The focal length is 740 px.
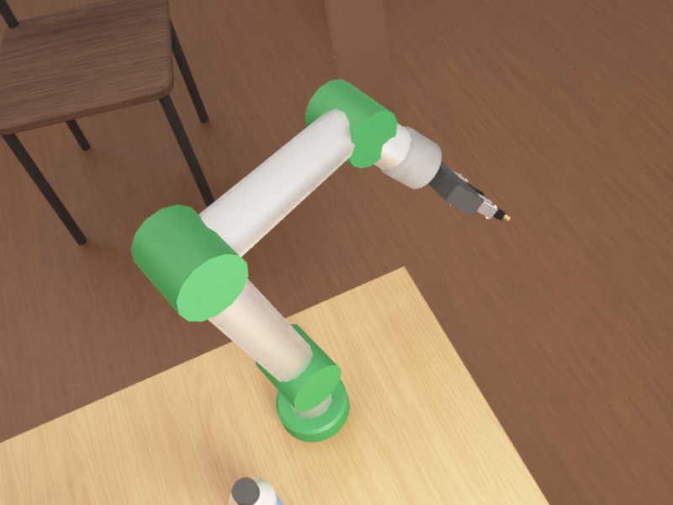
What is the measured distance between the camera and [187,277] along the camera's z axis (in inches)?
24.08

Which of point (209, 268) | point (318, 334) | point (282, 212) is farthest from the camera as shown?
point (318, 334)

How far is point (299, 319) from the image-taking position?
1088mm

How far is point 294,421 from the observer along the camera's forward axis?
95.6 centimetres

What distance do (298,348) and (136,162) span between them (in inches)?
61.77

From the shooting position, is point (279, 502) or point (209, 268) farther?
point (279, 502)

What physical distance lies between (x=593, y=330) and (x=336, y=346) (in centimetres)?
87.2

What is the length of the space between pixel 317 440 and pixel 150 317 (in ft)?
3.407

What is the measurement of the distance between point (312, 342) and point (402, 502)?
0.742ft

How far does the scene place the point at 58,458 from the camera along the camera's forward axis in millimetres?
1013

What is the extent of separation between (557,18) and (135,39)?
1320 millimetres

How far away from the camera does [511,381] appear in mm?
1650

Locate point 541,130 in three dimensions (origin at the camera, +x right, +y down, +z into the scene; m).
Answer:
(0.574, -0.341, 2.080)

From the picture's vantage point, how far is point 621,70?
7.135ft

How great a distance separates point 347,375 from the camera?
102.3 centimetres

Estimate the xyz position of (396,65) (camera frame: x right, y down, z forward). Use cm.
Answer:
(18.9, -58.8, 233.2)

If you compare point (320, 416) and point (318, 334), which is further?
point (318, 334)

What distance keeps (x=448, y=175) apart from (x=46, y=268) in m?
1.499

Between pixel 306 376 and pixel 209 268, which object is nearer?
pixel 209 268

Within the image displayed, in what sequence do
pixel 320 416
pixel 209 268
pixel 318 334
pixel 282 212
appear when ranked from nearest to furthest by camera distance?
pixel 209 268 < pixel 282 212 < pixel 320 416 < pixel 318 334

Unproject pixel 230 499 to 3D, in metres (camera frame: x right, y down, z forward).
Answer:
(-0.122, 0.285, 0.858)

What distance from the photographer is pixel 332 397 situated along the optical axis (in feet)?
3.176

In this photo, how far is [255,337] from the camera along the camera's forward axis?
752 millimetres
